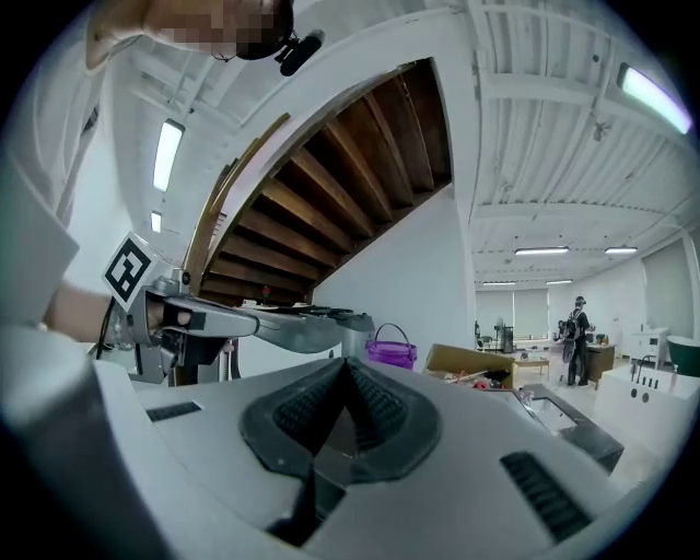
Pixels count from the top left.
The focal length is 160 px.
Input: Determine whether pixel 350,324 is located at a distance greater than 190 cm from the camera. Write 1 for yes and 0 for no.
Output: 0
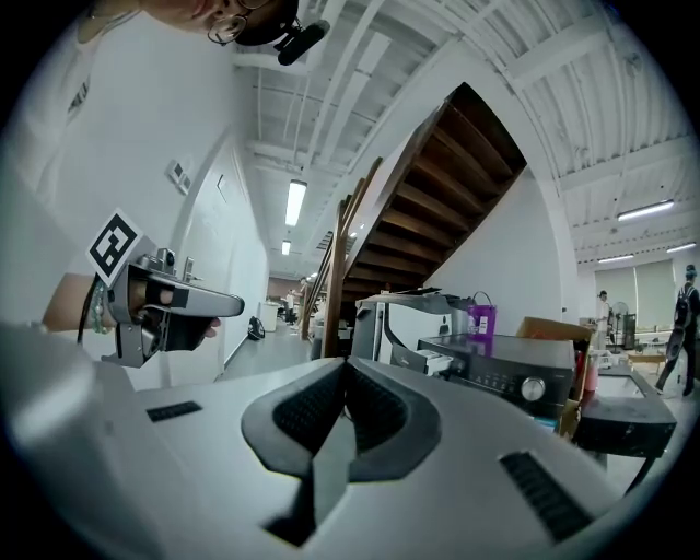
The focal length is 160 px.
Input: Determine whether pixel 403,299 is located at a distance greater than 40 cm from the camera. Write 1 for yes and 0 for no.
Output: 1
